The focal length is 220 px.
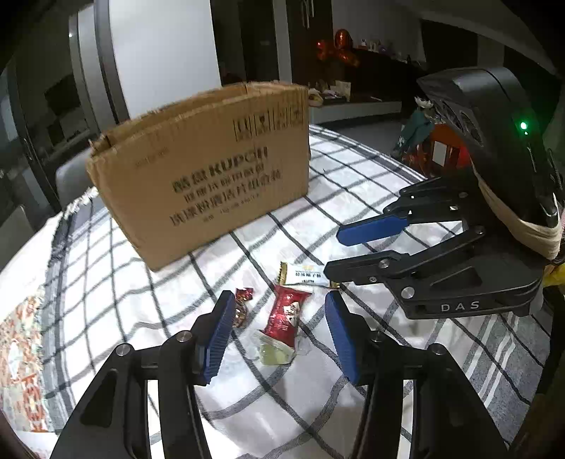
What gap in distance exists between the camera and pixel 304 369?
0.151 m

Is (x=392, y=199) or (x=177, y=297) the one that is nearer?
(x=177, y=297)

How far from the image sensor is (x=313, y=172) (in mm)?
345

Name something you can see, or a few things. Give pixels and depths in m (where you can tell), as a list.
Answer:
- red rectangular snack packet (285, 315): 0.167 m
- pale greenish transparent wrapper (277, 355)

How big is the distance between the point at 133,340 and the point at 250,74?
3.529m

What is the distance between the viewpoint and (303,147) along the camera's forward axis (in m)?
0.239

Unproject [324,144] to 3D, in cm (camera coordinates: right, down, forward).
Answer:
(9.4, -20.2, 42.2)

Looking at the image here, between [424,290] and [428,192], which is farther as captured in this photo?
[428,192]

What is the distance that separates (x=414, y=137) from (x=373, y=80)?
2.795m

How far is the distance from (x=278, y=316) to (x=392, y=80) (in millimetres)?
3705

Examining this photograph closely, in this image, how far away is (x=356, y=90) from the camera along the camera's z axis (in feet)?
7.300

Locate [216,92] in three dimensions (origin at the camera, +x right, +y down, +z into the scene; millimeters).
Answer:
(-93, -218, 257)

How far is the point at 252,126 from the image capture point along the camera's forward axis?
186mm

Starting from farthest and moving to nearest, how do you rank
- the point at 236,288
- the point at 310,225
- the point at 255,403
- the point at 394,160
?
1. the point at 394,160
2. the point at 310,225
3. the point at 236,288
4. the point at 255,403

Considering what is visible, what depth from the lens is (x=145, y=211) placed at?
0.174m

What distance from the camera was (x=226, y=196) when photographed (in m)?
0.222

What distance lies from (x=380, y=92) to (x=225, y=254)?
11.179 feet

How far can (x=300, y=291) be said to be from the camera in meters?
0.189
